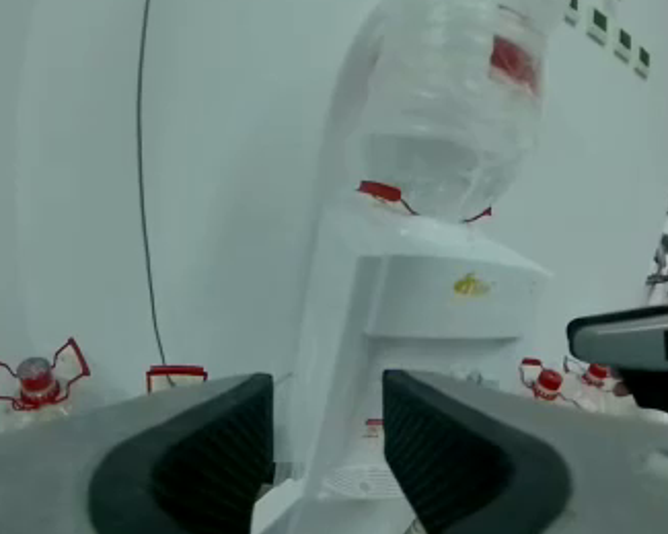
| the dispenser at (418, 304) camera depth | 34.9 centimetres |
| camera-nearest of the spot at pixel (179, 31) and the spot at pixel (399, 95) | the spot at pixel (399, 95) |
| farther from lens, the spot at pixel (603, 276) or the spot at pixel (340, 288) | the spot at pixel (603, 276) |
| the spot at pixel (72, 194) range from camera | 45.5 centimetres |
